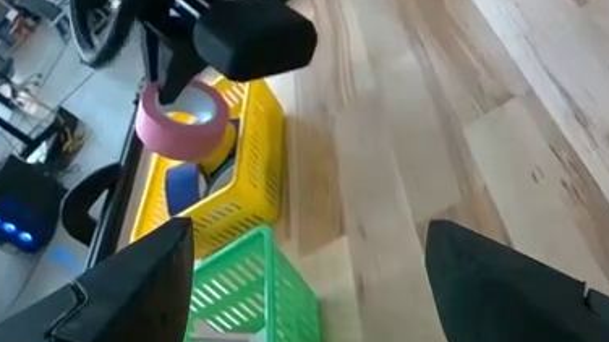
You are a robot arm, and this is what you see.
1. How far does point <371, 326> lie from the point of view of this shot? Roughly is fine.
approx. 280 millimeters
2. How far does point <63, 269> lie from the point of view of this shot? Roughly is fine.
approx. 2952 millimeters
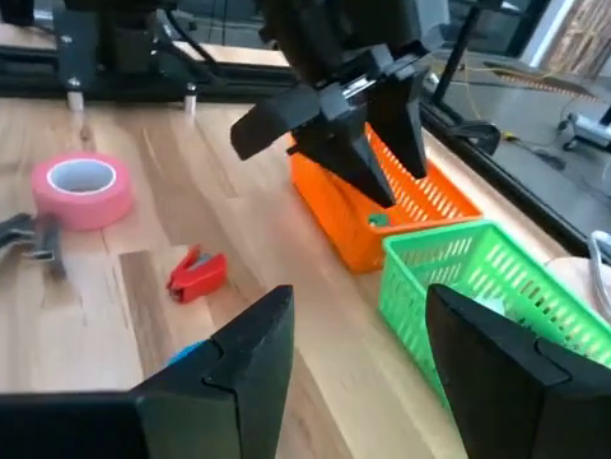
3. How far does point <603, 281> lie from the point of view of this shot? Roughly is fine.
approx. 320 millimeters
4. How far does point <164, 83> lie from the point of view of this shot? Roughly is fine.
approx. 437 millimeters
